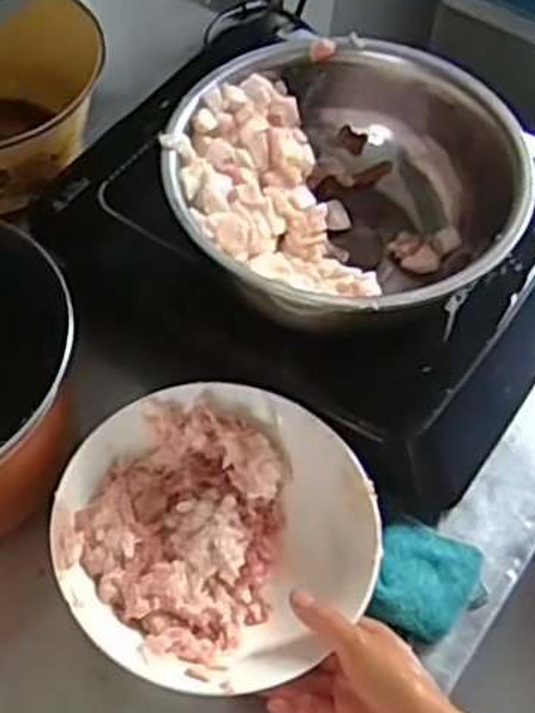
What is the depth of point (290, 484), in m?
0.575
